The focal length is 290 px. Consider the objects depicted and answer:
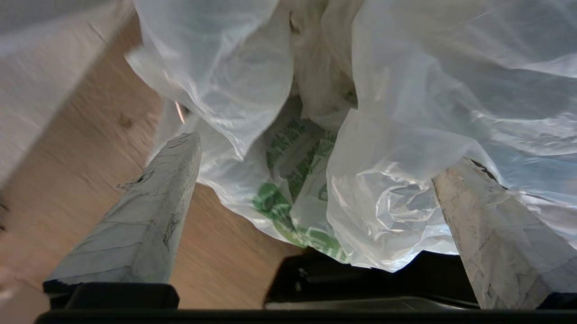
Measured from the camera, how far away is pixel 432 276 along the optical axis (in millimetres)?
342

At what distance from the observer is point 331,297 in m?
0.397

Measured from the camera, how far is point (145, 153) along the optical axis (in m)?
0.711
